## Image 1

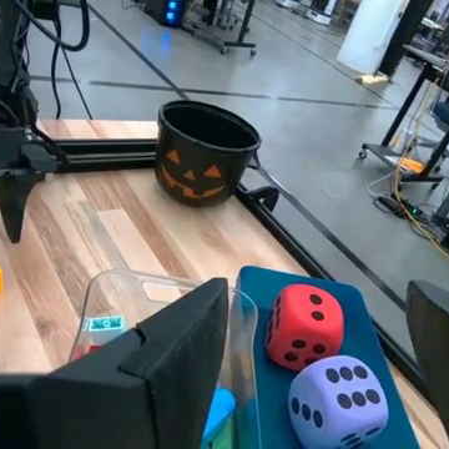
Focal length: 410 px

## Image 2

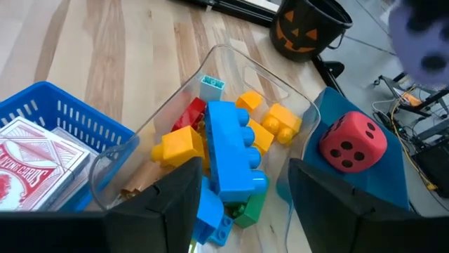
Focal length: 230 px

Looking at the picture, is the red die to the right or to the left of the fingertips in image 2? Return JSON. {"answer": "right"}
